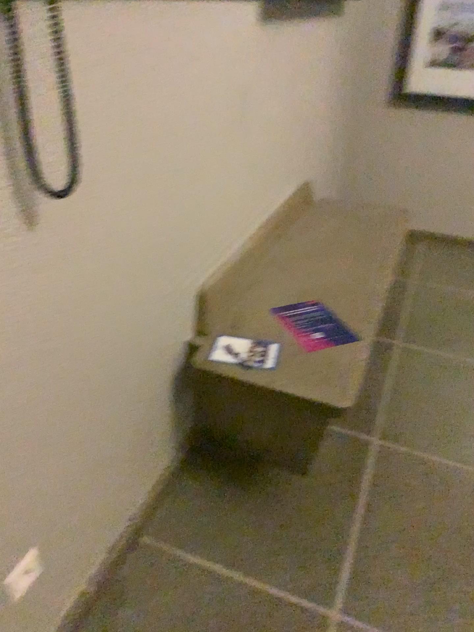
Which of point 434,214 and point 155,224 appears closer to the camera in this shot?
point 155,224

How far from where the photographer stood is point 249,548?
1.54m

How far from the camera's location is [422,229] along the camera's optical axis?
3574 millimetres

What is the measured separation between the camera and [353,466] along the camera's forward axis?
1825 millimetres

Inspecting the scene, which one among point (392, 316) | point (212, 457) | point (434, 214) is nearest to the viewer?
point (212, 457)

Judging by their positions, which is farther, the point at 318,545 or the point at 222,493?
the point at 222,493

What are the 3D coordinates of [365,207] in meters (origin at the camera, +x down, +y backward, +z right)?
(-0.53, -2.75, 0.68)

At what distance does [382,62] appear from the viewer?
3.20m

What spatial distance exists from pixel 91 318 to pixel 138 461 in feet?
1.89

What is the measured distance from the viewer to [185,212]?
4.77 ft

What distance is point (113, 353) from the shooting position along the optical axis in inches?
49.6

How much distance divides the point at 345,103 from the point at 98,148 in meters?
2.63

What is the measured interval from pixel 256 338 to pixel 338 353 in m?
0.26

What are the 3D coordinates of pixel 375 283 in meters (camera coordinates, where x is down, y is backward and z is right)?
(-0.10, -2.01, 0.53)

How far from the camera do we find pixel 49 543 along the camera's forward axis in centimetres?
117

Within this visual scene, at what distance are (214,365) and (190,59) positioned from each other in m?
0.82

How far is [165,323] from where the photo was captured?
1.50 metres

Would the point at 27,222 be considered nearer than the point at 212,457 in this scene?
Yes

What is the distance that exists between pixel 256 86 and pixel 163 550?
149 cm

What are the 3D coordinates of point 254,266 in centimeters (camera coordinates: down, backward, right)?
(-16, -203, 7)

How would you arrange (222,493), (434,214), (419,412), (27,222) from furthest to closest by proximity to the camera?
(434,214) → (419,412) → (222,493) → (27,222)

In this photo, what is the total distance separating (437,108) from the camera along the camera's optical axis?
10.5 feet

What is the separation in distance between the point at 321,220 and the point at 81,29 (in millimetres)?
1832
